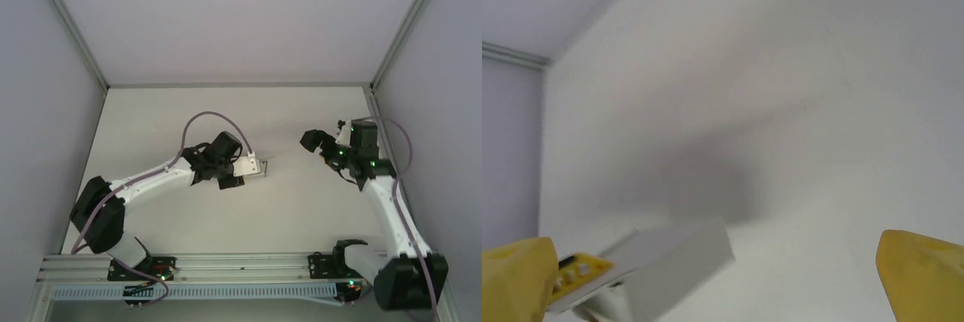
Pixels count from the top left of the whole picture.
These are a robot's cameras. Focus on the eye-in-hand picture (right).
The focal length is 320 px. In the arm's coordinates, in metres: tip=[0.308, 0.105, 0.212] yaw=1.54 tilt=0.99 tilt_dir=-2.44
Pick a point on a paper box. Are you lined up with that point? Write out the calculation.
Paper box: pixel (678, 260)
Where the gripper would land if it went straight down: (909, 213)
Offset right in the image ≈ -0.120 m
Offset up in the image ≈ -0.031 m
Image right, in the arm's axes = (cos(yaw), sin(yaw)) = (cos(1.54), sin(1.54)) = (0.031, 1.000)
Image up, in the arm's axes = (-sin(yaw), cos(yaw)) = (-1.000, 0.031)
Move = offset right · image right + offset up · image up = -0.120 · (0.031, 1.000) + (-0.031) · (-1.000, 0.031) = (0.027, -0.121) m
Target = tip + move = (0.308, 0.105) + (0.027, -0.121) = (0.335, -0.016) m
Length of the move = √(0.027² + (-0.121)²) = 0.124 m
Lined up (within 0.02 m)? 0.124 ≥ 0.02, so no
